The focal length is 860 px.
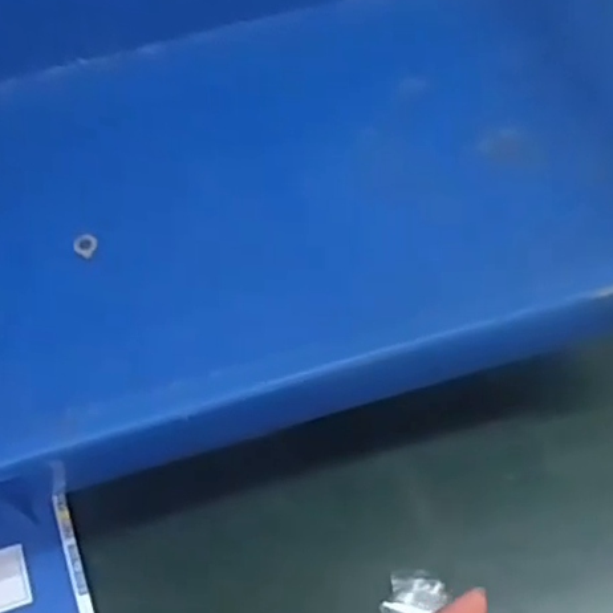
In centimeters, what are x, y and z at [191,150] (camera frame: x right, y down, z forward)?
(-4.5, -6.1, 36.3)

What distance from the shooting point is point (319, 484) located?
0.365 metres

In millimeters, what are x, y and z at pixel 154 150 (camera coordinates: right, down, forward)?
(-60, -61, 362)

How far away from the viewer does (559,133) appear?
1.116 feet

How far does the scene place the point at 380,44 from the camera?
38.4 cm

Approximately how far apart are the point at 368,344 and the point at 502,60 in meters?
0.163

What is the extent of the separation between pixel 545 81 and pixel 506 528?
18.2 centimetres

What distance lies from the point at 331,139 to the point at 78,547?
0.639ft

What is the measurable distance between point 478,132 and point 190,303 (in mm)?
136

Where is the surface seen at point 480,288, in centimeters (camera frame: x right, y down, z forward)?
(5.7, -0.5, 27.9)

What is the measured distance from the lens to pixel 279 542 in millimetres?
354

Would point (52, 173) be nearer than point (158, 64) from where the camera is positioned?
Yes

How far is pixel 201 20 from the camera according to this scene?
398 mm

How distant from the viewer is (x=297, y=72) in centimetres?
38.3

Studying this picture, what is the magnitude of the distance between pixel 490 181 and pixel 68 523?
21.7 centimetres

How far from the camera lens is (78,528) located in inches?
13.79

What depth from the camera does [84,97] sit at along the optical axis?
0.376 m

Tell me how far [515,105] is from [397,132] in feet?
0.157

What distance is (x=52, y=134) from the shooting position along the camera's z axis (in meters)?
0.362
